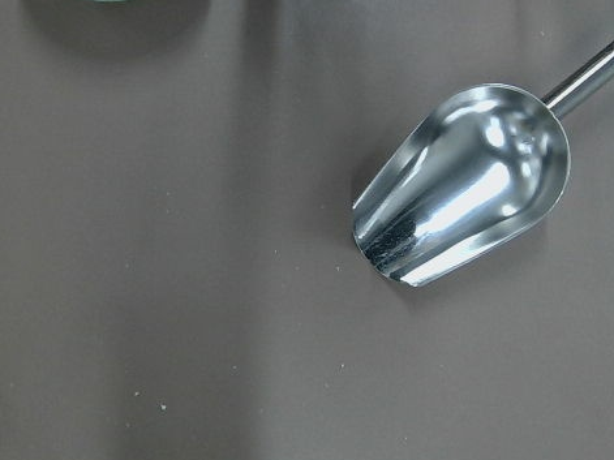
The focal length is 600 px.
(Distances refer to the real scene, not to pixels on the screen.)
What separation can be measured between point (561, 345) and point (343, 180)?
0.18 metres

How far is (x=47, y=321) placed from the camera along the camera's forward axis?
1.332ft

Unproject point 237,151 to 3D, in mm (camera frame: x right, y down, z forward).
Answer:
(-48, -54, 417)

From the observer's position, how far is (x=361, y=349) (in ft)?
1.32

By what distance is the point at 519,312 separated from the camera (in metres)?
0.40

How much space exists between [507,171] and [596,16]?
147 mm

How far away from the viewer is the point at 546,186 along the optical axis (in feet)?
1.25

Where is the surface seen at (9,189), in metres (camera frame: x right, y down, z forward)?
(-0.200, -0.028, 0.416)

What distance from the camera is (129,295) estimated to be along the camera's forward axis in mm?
407

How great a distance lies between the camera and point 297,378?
1.311ft

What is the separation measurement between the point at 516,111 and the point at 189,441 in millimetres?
298

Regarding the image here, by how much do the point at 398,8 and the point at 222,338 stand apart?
10.34 inches

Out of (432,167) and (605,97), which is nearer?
(432,167)

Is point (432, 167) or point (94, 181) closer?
point (432, 167)

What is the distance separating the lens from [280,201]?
413mm

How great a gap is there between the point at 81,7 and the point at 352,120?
0.691 feet

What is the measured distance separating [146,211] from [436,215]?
19.4 cm

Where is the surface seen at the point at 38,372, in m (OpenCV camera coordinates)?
(-0.173, 0.091, 0.403)

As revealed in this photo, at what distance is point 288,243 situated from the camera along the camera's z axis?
409 mm

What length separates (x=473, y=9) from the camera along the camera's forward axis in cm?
42.6
